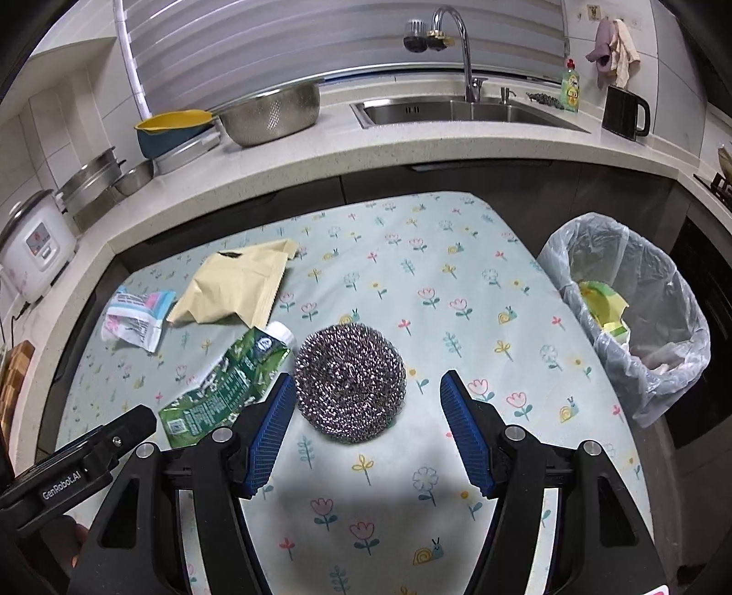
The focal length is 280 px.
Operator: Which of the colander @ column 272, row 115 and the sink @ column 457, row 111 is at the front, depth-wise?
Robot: the colander
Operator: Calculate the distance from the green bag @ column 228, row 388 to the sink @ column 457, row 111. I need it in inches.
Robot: Around 37.2in.
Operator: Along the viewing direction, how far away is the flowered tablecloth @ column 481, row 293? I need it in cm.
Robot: Around 24.2cm.
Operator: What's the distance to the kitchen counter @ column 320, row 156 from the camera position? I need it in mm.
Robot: It's 375mm away.
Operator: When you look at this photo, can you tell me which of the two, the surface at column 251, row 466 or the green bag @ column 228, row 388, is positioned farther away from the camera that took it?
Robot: the green bag @ column 228, row 388
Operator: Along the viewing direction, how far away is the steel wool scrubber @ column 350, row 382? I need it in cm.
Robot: Somewhere near 16.3cm.
